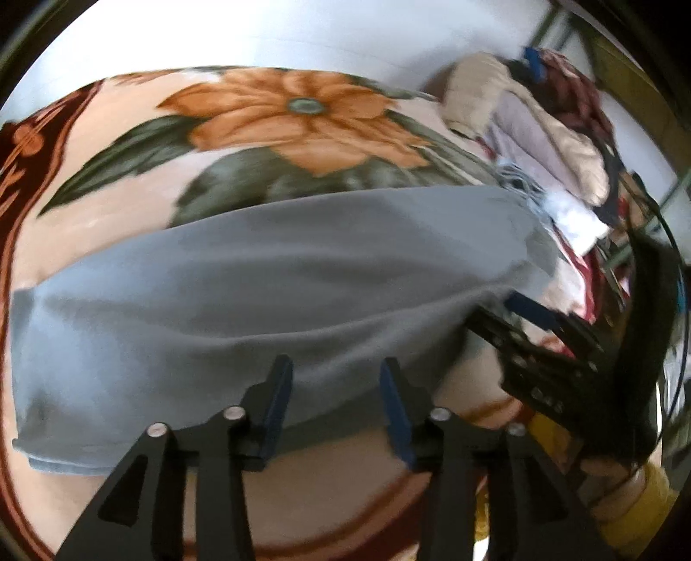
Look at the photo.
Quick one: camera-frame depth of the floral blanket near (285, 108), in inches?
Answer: About 14.5 inches.
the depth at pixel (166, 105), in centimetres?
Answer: Estimated at 28.3 centimetres.
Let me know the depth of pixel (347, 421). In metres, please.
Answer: 0.143 metres from the camera.
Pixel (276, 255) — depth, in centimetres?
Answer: Depth: 17.4 centimetres.
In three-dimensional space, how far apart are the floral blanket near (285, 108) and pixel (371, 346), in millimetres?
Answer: Straight line: 426 millimetres.
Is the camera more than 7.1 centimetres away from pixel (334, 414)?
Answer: yes
